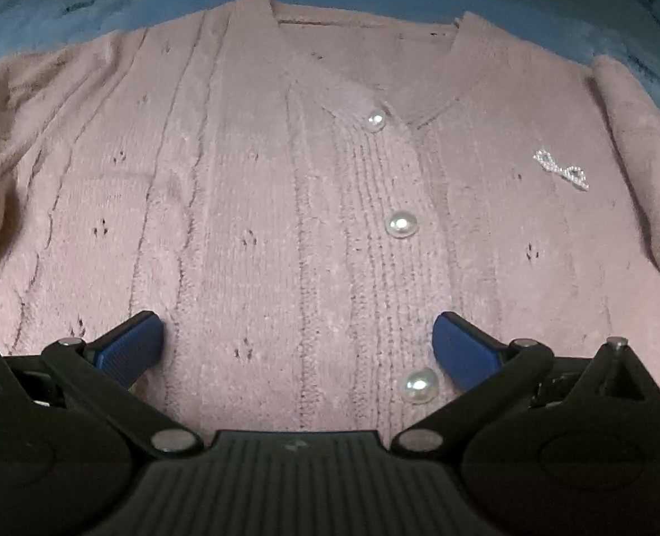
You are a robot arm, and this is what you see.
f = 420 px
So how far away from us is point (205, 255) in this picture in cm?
Roughly 16.9 centimeters from the viewpoint.
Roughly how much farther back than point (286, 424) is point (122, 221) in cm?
I'd say 4.0 centimeters.
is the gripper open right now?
Yes, its two jaws are spread apart.
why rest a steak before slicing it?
So it keeps more of its juices
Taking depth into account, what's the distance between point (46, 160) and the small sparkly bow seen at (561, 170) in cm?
About 29.5 centimeters apart.
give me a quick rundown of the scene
A pale pink knit cardigan is laid out on a blue surface, with pearly details and a small decoration on the chest. A black gripper with blue pads reaches in from the bottom of the view.
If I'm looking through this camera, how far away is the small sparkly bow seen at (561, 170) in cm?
21.3 centimeters from the camera.
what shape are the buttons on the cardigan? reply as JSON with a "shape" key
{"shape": "round"}
